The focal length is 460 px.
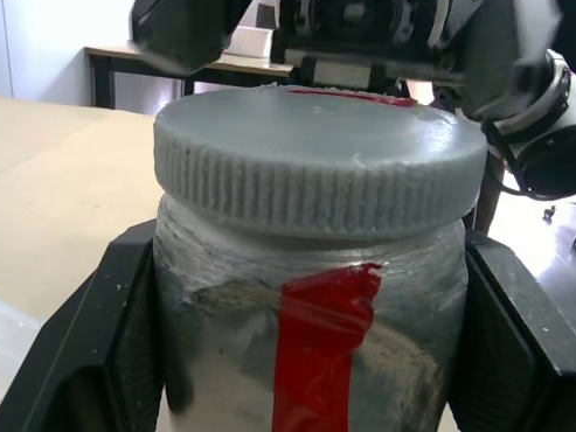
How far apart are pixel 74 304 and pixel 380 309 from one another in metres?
0.044

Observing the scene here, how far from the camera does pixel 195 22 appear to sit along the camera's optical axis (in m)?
0.126

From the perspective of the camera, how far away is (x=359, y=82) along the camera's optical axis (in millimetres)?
148

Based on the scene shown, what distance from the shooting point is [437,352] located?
0.070 m

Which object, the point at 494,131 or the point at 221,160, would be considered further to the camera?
the point at 494,131

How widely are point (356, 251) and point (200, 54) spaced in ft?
0.313

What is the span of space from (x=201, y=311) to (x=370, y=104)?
1.95 inches

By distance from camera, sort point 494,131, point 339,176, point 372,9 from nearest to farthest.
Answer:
point 339,176 < point 372,9 < point 494,131

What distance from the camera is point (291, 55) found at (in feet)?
0.494

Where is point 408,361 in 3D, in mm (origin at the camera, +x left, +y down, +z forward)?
(-17, 21, 67)

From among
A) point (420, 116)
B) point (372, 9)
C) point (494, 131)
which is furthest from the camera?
point (494, 131)

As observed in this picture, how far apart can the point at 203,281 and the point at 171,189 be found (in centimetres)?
1.4

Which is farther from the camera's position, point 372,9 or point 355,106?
point 372,9

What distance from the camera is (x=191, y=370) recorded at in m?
0.071

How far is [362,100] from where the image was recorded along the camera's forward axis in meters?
0.089

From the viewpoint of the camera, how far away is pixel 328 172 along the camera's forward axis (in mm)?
56

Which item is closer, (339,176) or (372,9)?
(339,176)

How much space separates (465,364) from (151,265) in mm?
54

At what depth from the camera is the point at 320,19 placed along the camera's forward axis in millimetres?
145

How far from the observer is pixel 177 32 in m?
0.119

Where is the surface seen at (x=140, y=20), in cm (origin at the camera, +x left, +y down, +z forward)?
(3.5, -4.6, 10.6)

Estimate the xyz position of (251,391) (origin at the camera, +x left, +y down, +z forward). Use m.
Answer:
(0.005, 0.025, 0.067)

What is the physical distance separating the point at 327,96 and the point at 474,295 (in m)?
0.046
